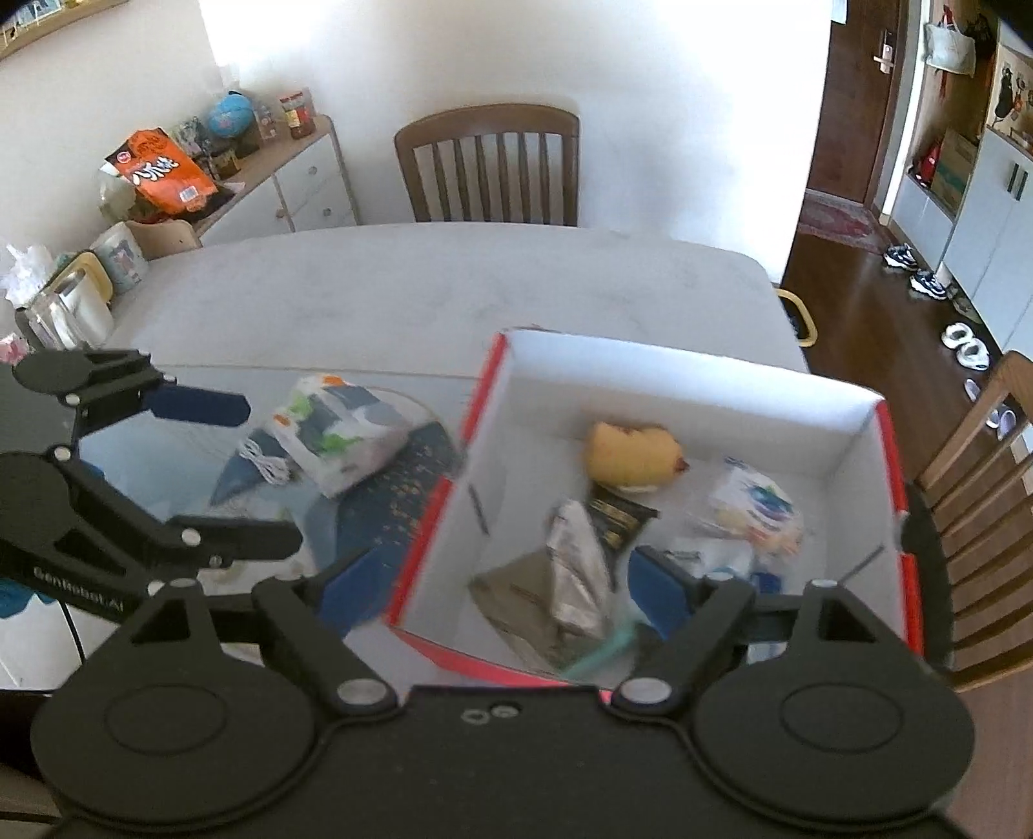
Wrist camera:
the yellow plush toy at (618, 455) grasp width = 4.1 cm
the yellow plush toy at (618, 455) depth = 32.8 cm
